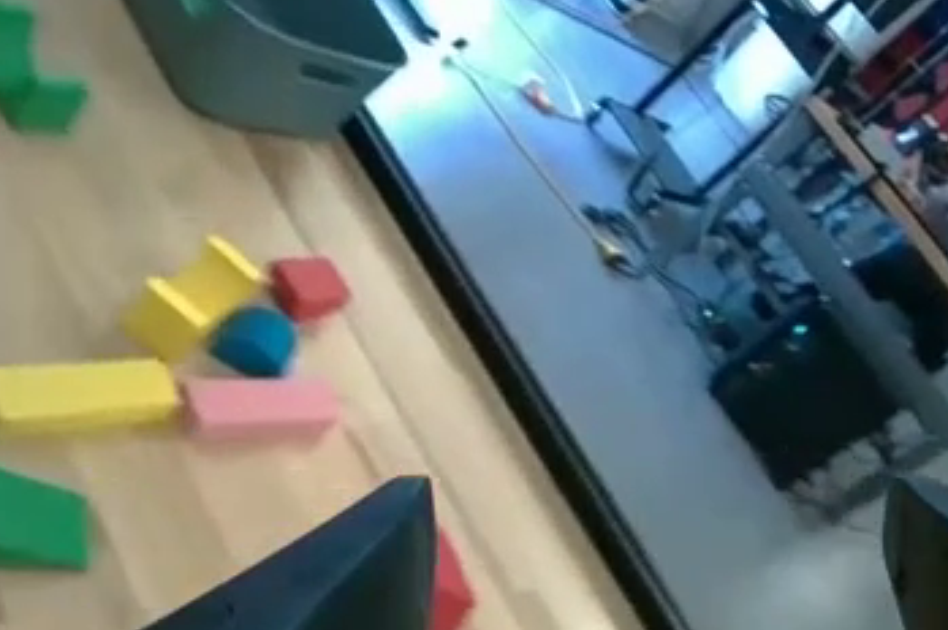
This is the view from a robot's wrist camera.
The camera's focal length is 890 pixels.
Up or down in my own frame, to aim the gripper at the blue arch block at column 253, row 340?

down

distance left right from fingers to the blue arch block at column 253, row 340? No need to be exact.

7 in to the left

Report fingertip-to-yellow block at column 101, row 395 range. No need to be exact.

13 in

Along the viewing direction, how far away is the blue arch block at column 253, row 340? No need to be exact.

17 in

